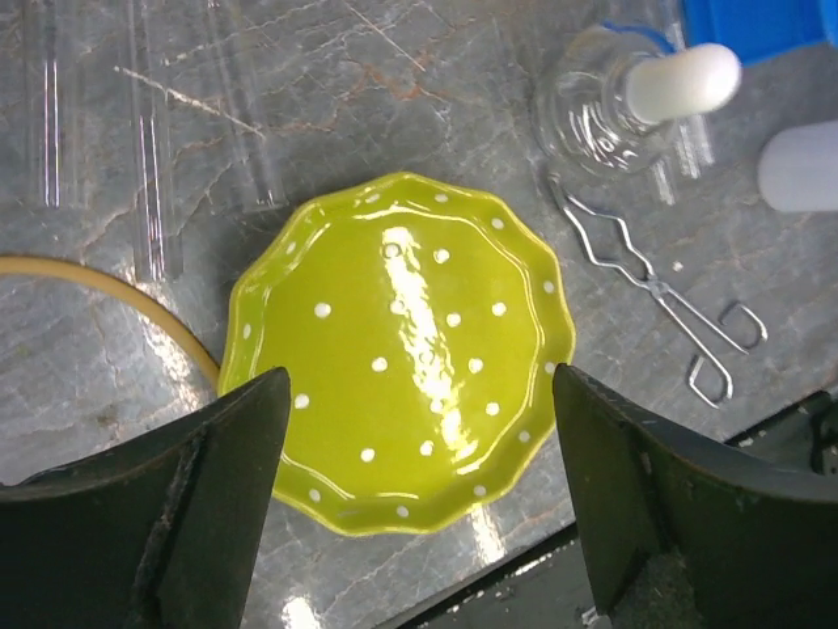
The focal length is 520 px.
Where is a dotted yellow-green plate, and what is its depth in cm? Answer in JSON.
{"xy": [406, 300], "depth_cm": 27.8}
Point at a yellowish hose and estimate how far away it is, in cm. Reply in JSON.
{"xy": [13, 265], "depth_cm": 22.0}
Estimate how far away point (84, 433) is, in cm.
24.2
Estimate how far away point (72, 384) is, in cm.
23.7
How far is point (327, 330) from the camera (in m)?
0.265
